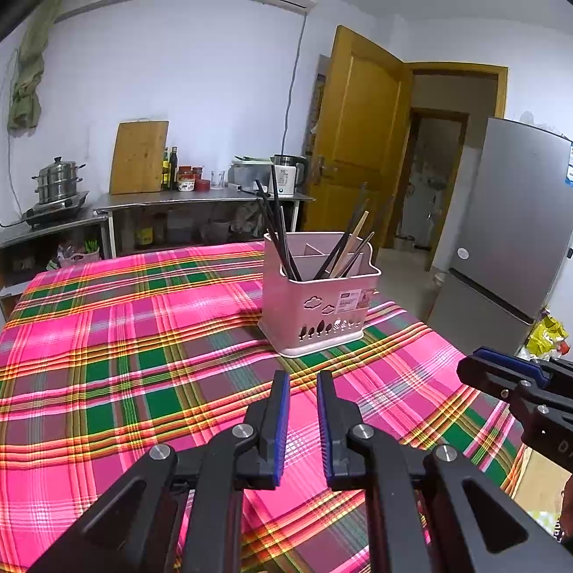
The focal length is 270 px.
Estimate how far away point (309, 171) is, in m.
1.517
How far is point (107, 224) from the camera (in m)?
0.938
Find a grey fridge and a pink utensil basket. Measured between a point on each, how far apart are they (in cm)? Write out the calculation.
Grey fridge: pixel (513, 245), depth ≈ 84.5 cm
Pink utensil basket: pixel (307, 317), depth ≈ 33.9 cm
Offset in the image plane ≈ 88.4 cm
Depth offset = 84.5 − 33.9 = 50.6 cm
Total distance = √(offset in the image plane² + depth offset²) = √(88.4² + 50.6²) = 101.9 cm
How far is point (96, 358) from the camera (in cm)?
27.7
